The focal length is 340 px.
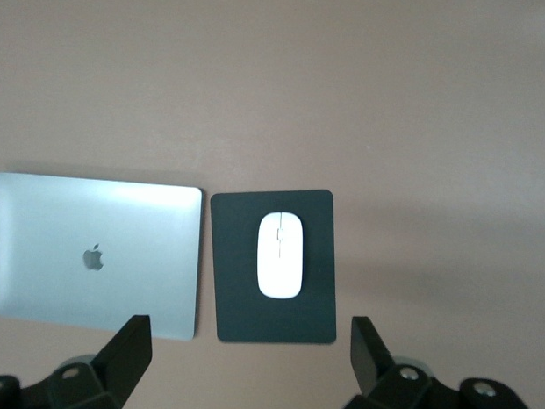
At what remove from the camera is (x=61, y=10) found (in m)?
0.464

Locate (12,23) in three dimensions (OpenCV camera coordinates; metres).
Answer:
(-0.362, -0.253, 0.472)

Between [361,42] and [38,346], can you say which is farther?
[38,346]

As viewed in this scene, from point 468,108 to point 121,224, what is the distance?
0.477m

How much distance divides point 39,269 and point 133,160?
211 mm

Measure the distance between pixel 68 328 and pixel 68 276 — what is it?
0.079m

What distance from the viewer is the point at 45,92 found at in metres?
0.473

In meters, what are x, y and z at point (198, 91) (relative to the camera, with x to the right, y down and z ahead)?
(-0.098, -0.150, 0.452)

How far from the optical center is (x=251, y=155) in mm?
450

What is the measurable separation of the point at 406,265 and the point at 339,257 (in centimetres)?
8.7

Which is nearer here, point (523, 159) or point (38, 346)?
point (523, 159)

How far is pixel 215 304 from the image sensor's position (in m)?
0.468

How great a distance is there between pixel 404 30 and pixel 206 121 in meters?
0.276

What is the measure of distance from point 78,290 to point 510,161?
0.602 metres

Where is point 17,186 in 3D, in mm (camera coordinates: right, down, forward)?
(-364, -26, 480)

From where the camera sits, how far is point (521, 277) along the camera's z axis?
42.7 centimetres

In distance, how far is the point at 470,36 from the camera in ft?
1.367

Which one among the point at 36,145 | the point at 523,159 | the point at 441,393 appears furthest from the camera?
the point at 36,145

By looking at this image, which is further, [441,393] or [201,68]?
[201,68]

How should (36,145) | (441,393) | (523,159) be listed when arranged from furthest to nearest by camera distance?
(36,145)
(523,159)
(441,393)

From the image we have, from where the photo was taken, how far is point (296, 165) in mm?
445

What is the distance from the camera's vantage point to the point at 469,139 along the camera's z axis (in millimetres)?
423

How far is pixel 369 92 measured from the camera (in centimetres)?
43.1
